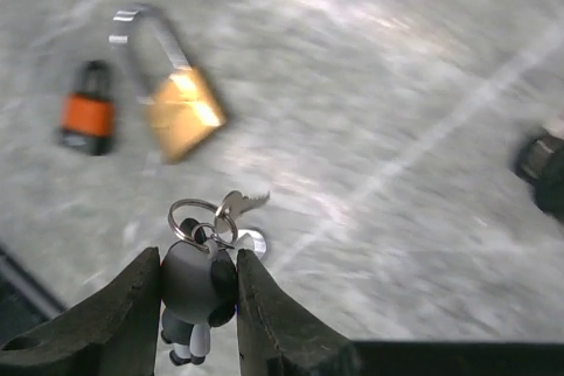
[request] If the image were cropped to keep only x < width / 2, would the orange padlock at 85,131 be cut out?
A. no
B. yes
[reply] A
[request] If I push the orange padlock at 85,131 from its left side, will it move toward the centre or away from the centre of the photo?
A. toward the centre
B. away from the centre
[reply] A
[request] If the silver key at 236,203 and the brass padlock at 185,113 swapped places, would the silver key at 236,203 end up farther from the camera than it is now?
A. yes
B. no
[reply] A
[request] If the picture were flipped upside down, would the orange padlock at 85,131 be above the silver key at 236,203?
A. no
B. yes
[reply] A
